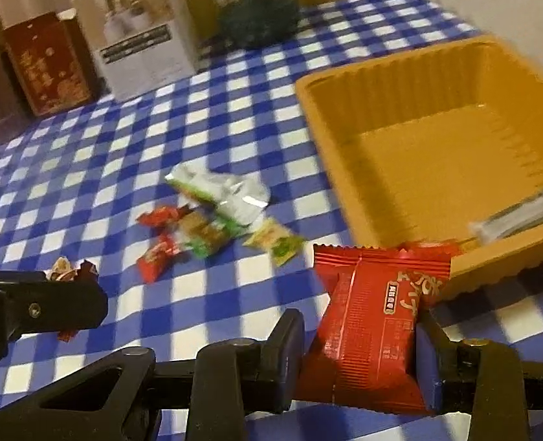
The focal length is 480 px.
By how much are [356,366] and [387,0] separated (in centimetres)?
74.4

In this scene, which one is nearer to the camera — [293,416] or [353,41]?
[293,416]

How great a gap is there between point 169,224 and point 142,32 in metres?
0.343

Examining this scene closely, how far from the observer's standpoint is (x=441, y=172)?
39.0cm

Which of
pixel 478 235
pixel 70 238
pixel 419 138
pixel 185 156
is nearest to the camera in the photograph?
pixel 478 235

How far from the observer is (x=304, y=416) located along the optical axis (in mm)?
268

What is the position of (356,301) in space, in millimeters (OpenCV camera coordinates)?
(23, 23, 134)

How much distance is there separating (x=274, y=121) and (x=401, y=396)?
1.435 feet

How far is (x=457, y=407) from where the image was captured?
0.089 metres

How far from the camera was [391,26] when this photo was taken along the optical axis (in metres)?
0.647

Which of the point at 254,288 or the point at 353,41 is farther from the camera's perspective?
the point at 353,41

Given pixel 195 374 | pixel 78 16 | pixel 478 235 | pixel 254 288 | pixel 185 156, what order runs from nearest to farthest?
pixel 195 374
pixel 478 235
pixel 254 288
pixel 185 156
pixel 78 16

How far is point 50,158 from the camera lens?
2.036 ft

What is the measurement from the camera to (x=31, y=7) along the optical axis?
55.91 inches

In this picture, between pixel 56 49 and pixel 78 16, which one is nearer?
pixel 78 16

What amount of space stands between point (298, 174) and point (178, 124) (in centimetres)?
21.2

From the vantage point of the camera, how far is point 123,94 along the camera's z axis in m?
0.682

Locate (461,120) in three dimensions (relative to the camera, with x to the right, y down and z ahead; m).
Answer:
(0.182, -0.098, 0.438)

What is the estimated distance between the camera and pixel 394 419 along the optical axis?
0.821 feet

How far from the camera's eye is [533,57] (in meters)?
0.474

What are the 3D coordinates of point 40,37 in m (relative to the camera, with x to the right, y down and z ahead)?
(-0.360, -0.266, 0.635)

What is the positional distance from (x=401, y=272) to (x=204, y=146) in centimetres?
41.3

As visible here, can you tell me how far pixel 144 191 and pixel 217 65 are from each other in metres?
0.281
